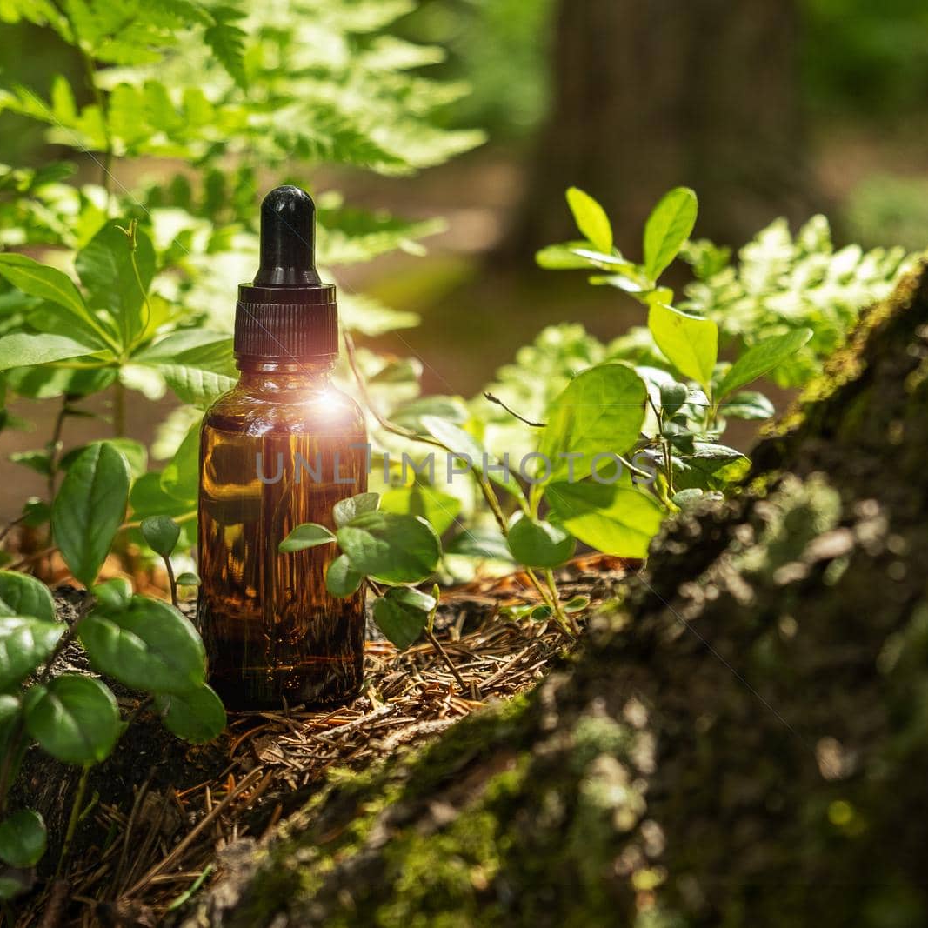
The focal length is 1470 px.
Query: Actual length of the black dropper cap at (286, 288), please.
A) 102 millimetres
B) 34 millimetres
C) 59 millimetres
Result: B
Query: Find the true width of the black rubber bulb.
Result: 10 millimetres
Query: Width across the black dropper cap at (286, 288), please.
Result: 19 millimetres
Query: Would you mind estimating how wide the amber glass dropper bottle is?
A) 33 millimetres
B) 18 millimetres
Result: A
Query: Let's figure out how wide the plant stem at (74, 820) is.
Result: 2 millimetres
